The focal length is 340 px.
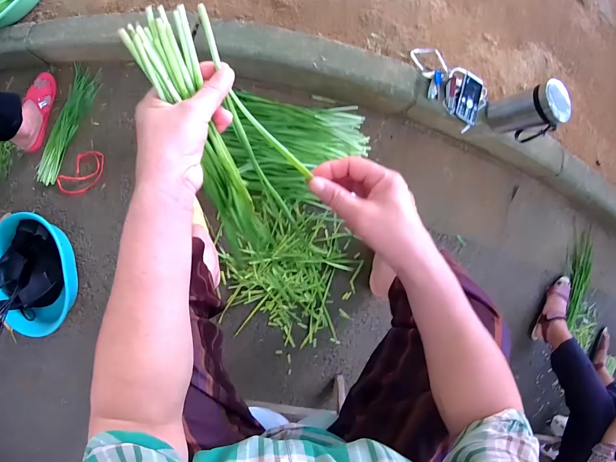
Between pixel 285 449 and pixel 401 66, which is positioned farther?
pixel 401 66

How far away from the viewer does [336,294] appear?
808 mm

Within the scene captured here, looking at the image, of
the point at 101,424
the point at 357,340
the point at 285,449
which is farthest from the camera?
the point at 357,340

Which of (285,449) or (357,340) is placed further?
(357,340)

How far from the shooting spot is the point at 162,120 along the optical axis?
0.768 feet

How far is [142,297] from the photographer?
23.2cm

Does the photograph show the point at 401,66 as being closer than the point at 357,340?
Yes

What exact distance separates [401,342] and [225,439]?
0.897 feet

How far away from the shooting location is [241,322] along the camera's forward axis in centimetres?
77.7

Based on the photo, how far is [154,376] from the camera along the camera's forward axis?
237mm

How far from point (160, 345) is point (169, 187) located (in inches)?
5.04

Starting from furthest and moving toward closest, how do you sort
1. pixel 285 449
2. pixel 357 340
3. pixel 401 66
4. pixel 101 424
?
1. pixel 357 340
2. pixel 401 66
3. pixel 285 449
4. pixel 101 424

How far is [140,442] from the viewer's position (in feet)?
0.666

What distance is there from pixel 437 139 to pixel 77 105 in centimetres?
99.0

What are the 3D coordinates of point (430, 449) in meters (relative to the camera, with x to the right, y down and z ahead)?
(0.171, 0.270, 0.344)

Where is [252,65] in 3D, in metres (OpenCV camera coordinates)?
(-0.111, -0.378, 0.694)

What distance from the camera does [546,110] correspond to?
0.511 meters

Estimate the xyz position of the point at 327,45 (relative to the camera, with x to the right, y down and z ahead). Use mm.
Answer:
(59, -408, 666)

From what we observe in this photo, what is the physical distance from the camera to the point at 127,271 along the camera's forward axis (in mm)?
232

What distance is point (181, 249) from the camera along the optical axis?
260 millimetres

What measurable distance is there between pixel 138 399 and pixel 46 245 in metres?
0.666

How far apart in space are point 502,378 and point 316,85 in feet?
2.246

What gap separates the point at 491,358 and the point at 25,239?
965 mm
